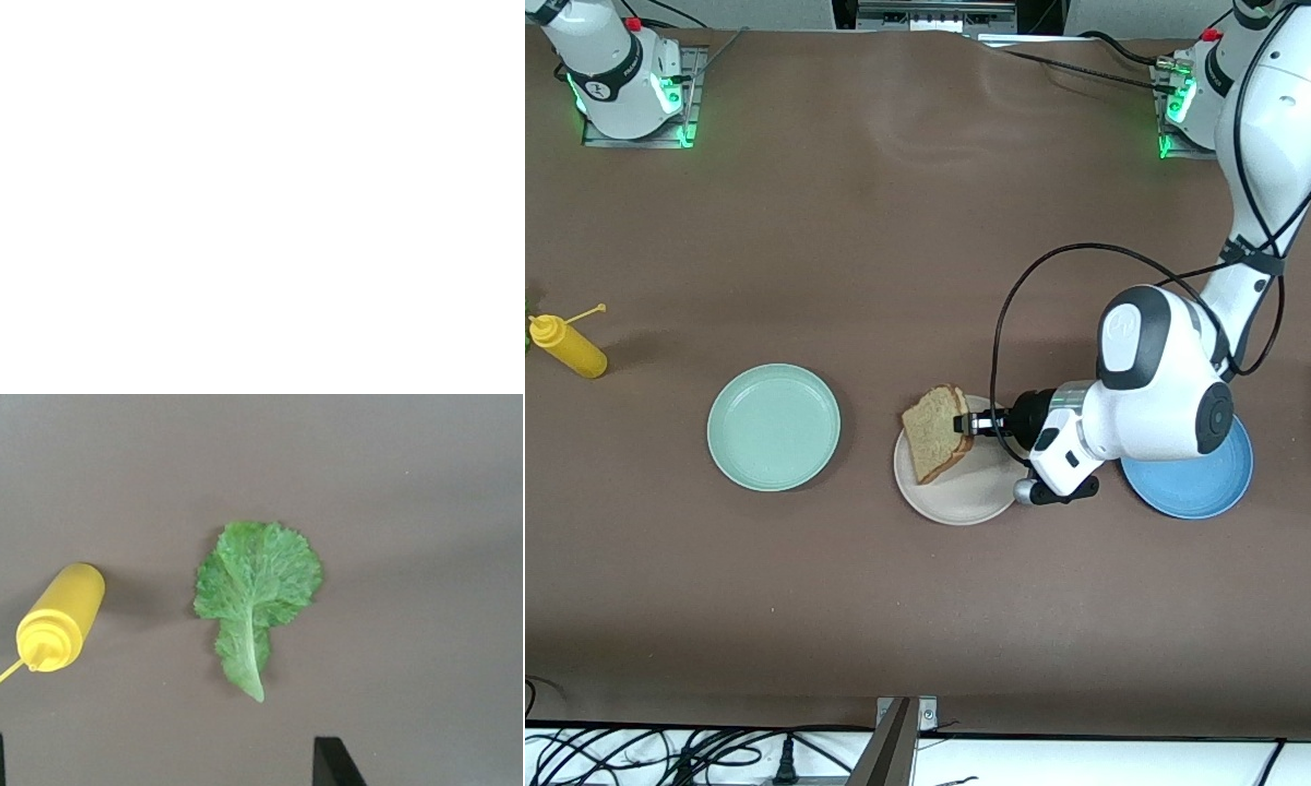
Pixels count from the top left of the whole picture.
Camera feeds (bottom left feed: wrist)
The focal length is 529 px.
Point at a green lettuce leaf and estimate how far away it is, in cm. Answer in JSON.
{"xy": [255, 596], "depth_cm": 49.7}
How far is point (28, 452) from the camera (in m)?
0.48
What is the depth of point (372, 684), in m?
0.55
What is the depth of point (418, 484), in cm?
49.9
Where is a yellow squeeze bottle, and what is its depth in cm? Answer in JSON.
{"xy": [60, 619], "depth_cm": 37.2}
